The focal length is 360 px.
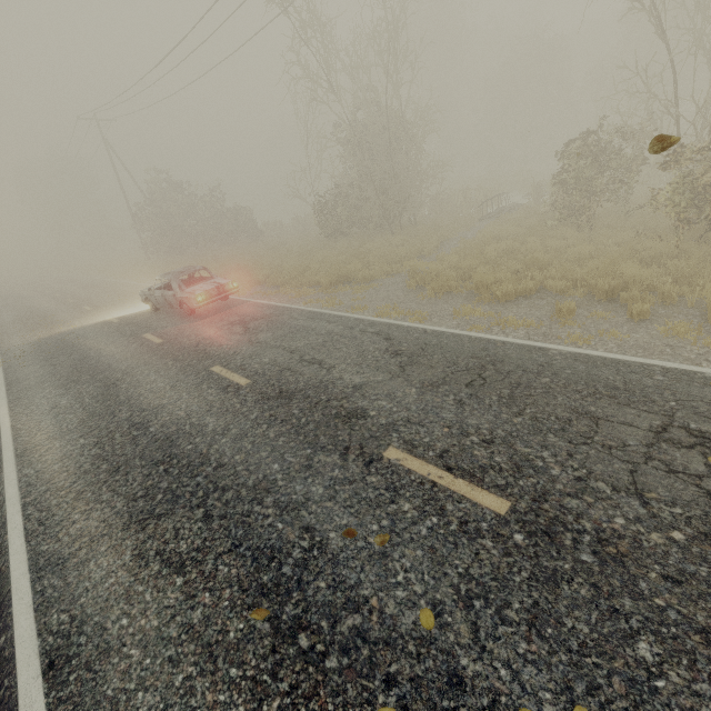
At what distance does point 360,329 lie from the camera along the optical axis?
8352 mm

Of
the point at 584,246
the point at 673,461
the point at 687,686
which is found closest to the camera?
the point at 687,686

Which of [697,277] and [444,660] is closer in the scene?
[444,660]

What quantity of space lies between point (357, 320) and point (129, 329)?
8.41 metres

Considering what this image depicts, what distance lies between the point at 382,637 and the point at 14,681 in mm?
3158

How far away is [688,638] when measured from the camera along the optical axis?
230 cm

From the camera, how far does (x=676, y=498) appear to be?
3.16m

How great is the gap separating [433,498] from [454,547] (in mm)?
555

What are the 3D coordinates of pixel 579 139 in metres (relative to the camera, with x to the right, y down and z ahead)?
(8.31, -8.03, 13.20)

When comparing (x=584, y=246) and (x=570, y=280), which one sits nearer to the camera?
(x=570, y=280)

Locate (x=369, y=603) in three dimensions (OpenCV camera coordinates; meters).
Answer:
(0.11, 2.01, 2.88)

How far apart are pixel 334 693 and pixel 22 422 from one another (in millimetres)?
8496

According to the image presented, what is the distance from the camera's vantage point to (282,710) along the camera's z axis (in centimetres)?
241

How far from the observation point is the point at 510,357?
19.6 ft

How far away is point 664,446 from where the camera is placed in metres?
3.70

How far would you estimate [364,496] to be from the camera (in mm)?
3846

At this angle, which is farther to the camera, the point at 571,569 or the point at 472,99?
the point at 472,99

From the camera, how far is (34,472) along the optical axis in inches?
223

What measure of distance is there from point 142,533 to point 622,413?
18.9 feet

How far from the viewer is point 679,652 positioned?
2.25 metres

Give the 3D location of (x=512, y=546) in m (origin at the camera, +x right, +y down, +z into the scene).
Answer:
(1.35, 1.64, 3.05)

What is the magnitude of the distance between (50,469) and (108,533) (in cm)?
246

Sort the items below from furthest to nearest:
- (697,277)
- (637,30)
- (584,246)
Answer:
(637,30) > (584,246) > (697,277)
